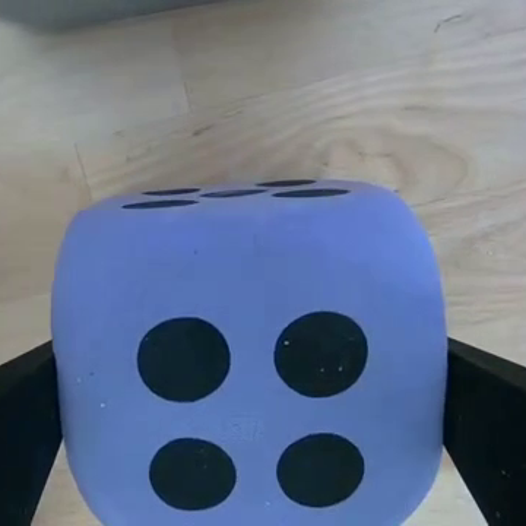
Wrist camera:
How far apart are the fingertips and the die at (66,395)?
4.1 cm from the fingertips.
